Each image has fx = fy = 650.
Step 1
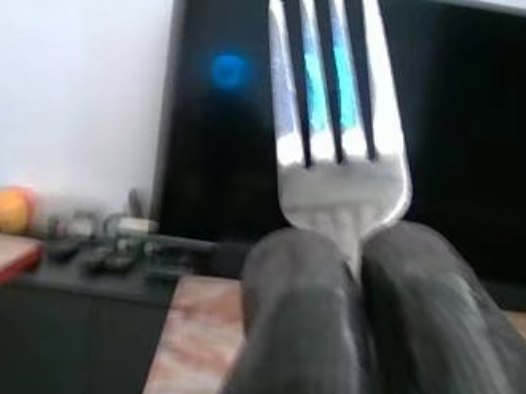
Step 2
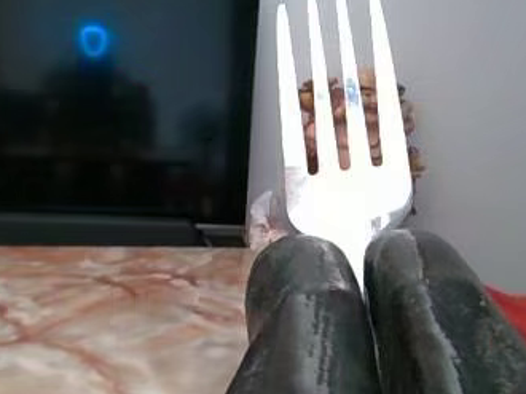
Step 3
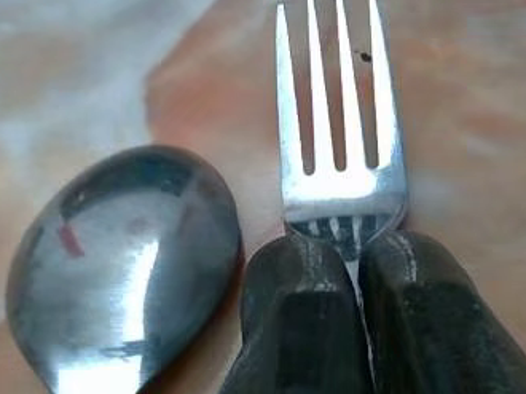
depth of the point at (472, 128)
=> About 137 millimetres.
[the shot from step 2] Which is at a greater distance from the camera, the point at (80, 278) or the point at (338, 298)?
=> That's the point at (80, 278).
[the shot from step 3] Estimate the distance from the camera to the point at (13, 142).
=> I'd estimate 150 millimetres.
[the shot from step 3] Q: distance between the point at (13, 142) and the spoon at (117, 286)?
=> roughly 58 millimetres
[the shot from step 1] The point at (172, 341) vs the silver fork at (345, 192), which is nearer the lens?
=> The silver fork at (345, 192) is closest.
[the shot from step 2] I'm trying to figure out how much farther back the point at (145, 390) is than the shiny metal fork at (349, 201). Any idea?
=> Looks like 380 millimetres.
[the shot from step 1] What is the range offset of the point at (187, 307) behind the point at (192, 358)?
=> Something like 156 millimetres.
